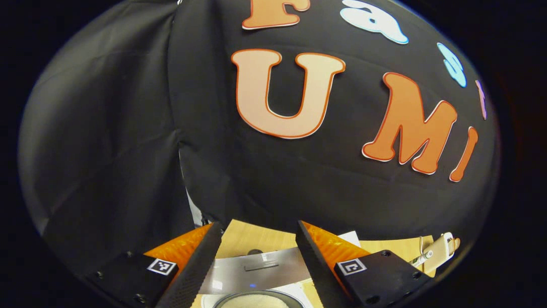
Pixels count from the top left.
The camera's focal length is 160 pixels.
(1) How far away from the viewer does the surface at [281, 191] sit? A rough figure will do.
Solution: Close to 47 cm.
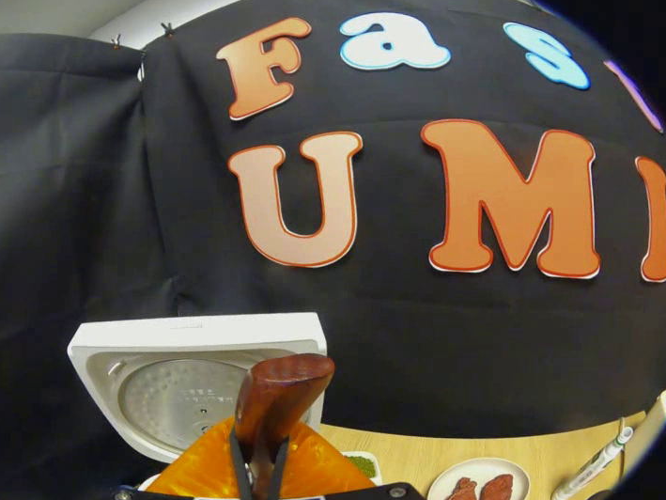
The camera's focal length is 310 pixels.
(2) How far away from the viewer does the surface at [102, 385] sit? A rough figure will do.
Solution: Close to 17 cm.
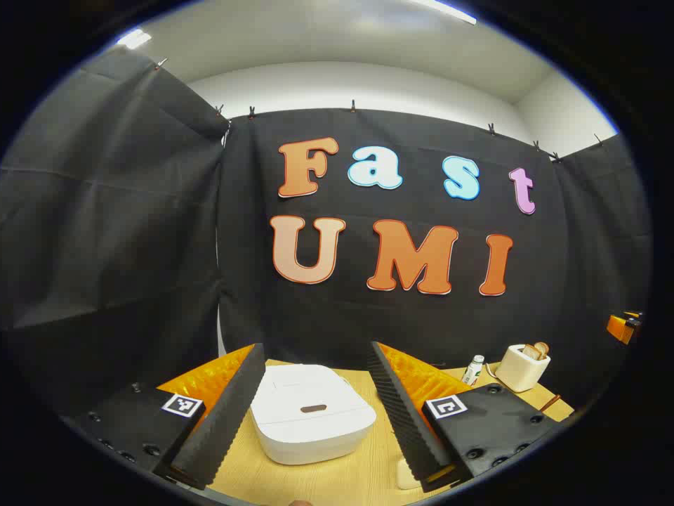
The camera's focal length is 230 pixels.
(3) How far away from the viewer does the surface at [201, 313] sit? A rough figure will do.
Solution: Close to 82 cm.
